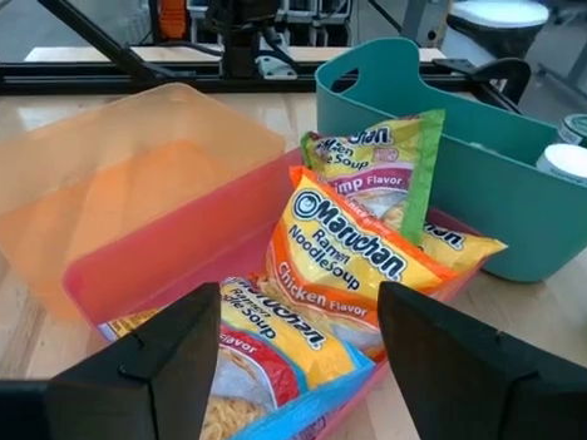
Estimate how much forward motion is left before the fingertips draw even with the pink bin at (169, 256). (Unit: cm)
about 20 centimetres
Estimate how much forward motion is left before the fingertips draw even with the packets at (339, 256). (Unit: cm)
about 14 centimetres
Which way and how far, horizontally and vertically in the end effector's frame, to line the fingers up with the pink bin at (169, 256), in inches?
left 3 inches, down 3 inches
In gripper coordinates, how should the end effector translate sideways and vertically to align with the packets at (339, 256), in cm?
right 4 centimetres, down 5 centimetres
